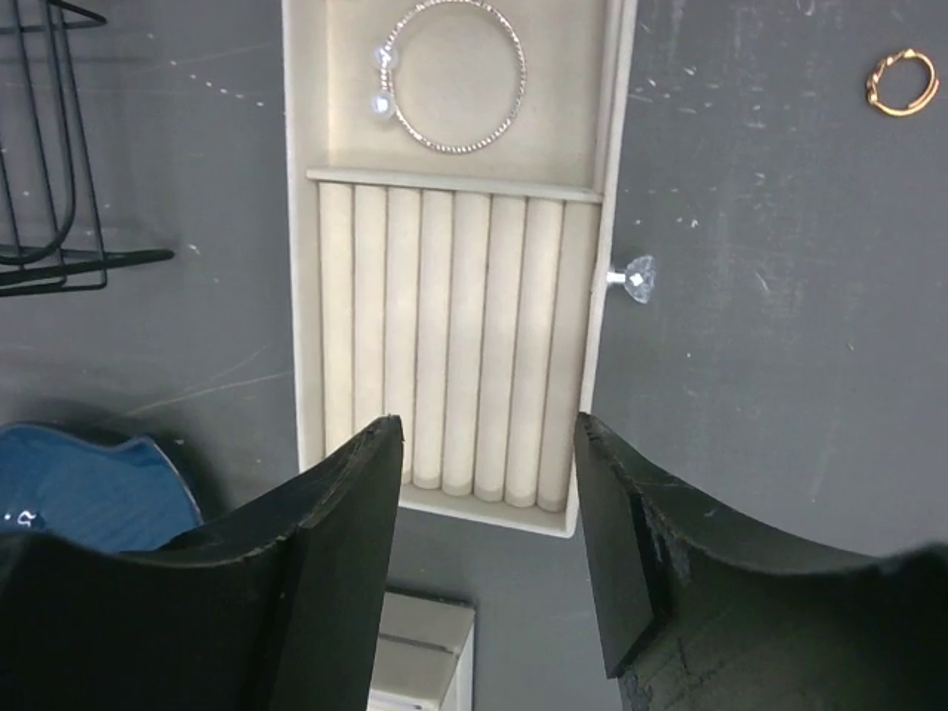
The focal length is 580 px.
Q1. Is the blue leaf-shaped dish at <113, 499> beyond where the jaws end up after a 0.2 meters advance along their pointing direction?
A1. nope

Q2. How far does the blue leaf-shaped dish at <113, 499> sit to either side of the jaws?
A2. left by 0.220 meters

